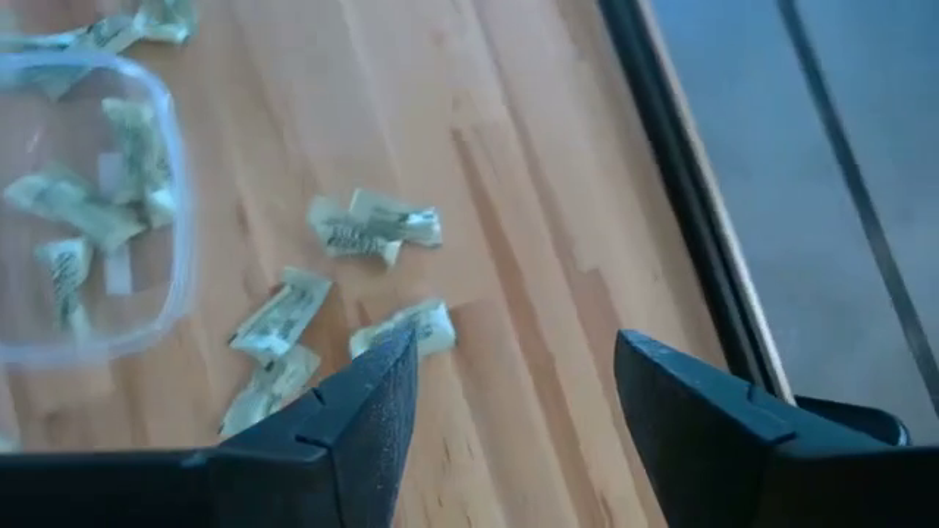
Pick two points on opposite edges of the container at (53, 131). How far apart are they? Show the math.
True size ≈ 17.0 cm
Edge pixels: (98, 54), (98, 361)
Size in pixels = 361 - 54 = 307 px
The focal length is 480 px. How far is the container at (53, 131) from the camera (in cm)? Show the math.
Distance from the camera = focal length · true size / size in pixels = 480 · 17.0 / 307 = 26.6 cm
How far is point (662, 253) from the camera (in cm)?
33.5
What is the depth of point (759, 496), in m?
0.060
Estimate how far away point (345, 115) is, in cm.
29.9
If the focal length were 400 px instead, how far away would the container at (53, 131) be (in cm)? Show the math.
Distance from the camera = focal length · true size / size in pixels = 400 · 17.0 / 307 = 22.1 cm
